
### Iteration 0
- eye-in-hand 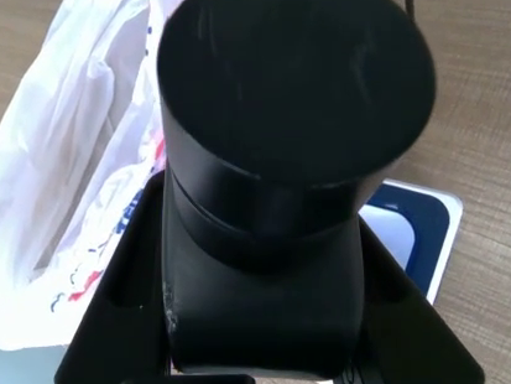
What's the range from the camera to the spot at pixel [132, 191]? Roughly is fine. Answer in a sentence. In this image, the depth of the spot at pixel [132, 191] is roughly 10 inches.
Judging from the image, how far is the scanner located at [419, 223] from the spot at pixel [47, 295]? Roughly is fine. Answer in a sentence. The spot at pixel [47, 295] lies at a distance from the scanner located at [419, 223] of about 10 inches.
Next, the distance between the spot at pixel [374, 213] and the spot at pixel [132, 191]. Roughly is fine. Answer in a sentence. The 3D distance between the spot at pixel [374, 213] and the spot at pixel [132, 191] comes to 6 inches.
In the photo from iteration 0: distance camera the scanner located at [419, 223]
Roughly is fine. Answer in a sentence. The distance between the lens and the scanner located at [419, 223] is 9 inches.
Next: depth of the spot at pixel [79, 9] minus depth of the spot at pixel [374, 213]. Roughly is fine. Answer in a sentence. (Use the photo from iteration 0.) From the camera, the spot at pixel [79, 9] is more distant than the spot at pixel [374, 213] by 4 inches.

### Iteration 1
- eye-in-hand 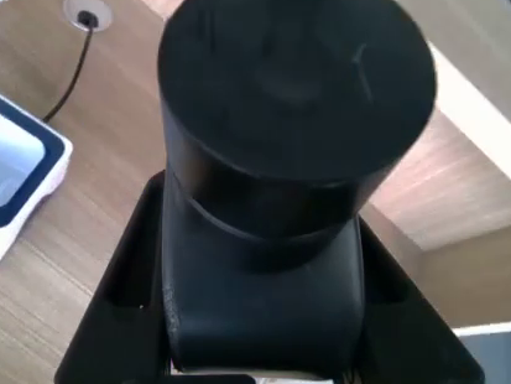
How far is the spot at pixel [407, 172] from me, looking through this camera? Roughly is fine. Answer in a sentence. From the lens, the spot at pixel [407, 172] is about 19 inches away.
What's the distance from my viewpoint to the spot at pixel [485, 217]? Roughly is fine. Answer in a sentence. The distance from the camera to the spot at pixel [485, 217] is 18 inches.
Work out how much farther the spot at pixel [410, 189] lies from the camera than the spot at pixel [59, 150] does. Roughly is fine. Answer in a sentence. Relative to the spot at pixel [59, 150], the spot at pixel [410, 189] is further back by 7 inches.

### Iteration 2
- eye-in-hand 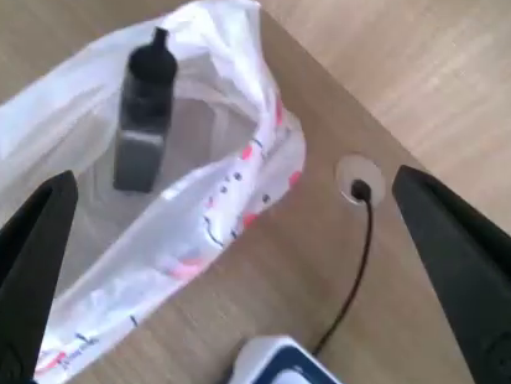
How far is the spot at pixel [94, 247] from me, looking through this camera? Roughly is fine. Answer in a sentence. In camera coordinates, the spot at pixel [94, 247] has a depth of 13 inches.
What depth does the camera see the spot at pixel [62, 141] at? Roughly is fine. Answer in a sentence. From the viewpoint of this photo, the spot at pixel [62, 141] is 13 inches away.
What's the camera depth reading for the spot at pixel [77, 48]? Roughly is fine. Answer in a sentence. The estimated depth of the spot at pixel [77, 48] from the camera is 14 inches.
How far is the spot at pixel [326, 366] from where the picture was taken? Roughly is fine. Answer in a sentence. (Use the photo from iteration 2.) In camera coordinates, the spot at pixel [326, 366] has a depth of 13 inches.

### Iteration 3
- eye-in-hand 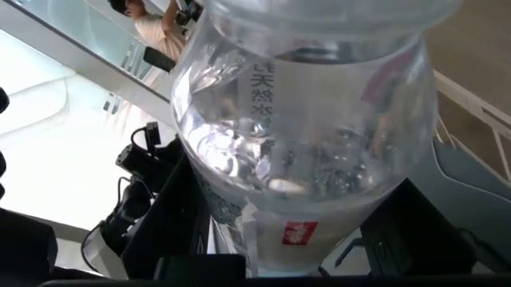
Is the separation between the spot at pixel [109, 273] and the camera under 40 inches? Yep.
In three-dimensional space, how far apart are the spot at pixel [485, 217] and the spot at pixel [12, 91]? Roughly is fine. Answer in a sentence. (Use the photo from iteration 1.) The Euclidean distance from the spot at pixel [485, 217] to the spot at pixel [12, 91] measures 20 inches.

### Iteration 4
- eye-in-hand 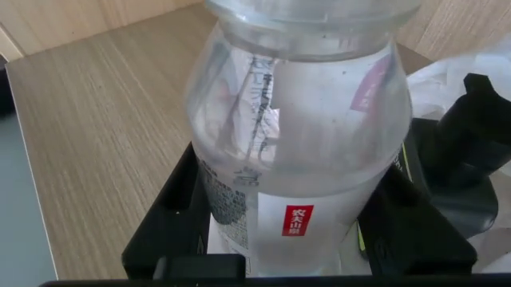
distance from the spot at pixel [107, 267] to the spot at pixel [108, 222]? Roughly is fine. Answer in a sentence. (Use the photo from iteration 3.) The actual distance between the spot at pixel [107, 267] and the spot at pixel [108, 222] is close to 4 inches.
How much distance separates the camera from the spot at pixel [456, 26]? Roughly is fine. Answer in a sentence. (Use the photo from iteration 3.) Relative to the camera, the spot at pixel [456, 26] sits at a depth of 21 inches.
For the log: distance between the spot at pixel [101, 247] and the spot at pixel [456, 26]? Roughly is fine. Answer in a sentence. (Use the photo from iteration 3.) The distance of the spot at pixel [101, 247] from the spot at pixel [456, 26] is about 35 inches.
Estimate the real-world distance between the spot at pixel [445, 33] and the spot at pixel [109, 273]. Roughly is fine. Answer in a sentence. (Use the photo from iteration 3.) The estimated distance from the spot at pixel [109, 273] to the spot at pixel [445, 33] is 35 inches.
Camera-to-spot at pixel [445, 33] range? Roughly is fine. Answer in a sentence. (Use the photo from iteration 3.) From the lens, the spot at pixel [445, 33] is about 22 inches away.
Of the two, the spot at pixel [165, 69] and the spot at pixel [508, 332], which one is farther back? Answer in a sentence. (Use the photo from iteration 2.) Of the spot at pixel [165, 69] and the spot at pixel [508, 332], the camera is farther from the spot at pixel [165, 69].
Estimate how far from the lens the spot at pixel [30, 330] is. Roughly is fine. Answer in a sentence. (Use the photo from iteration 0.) The spot at pixel [30, 330] sits 11 inches from the camera.
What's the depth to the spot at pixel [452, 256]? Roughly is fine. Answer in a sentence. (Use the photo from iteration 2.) The spot at pixel [452, 256] is at a depth of 4 inches.
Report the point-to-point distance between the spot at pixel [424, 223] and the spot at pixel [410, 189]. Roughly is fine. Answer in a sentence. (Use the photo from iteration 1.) The distance from the spot at pixel [424, 223] to the spot at pixel [410, 189] is 2 inches.
